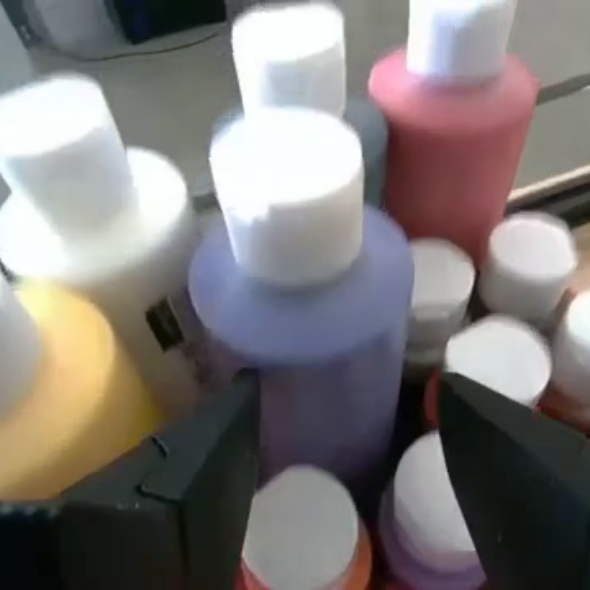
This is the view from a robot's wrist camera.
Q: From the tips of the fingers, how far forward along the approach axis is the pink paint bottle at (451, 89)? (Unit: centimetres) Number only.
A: 6.0
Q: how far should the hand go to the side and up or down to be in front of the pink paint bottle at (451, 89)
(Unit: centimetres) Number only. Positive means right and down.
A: (3.1, -6.0)
